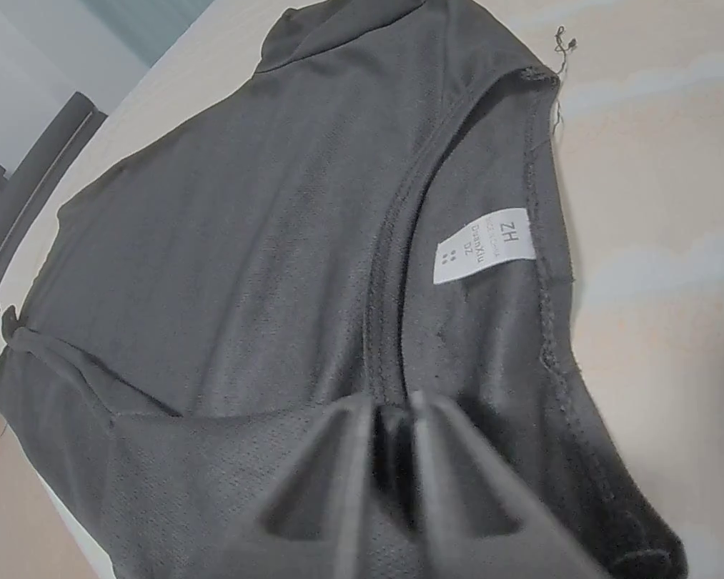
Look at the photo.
Find the depth of the point at 685,384. Report lengths in cm.
=> About 7.7 cm
depth from camera for the point at 529,11
Report lengths in cm.
=> About 15.5 cm
Estimate depth: the point at 230,273. Report lengths in cm.
=> About 18.5 cm
What's the depth of the point at 365,87 in this frame in cm?
=> About 19.3 cm
When you look at this photo, can you tell me which of the two, the point at 83,120 or the point at 365,356, is positioned farther away from the camera that took it?
=> The point at 83,120
Measure the point at 529,11 to the point at 83,120, straight line. Report lengths in cm.
=> About 252.8 cm
Please compute the straight-line distance between the point at 365,356 and the point at 230,273. Report lengths in cm.
=> About 9.6 cm
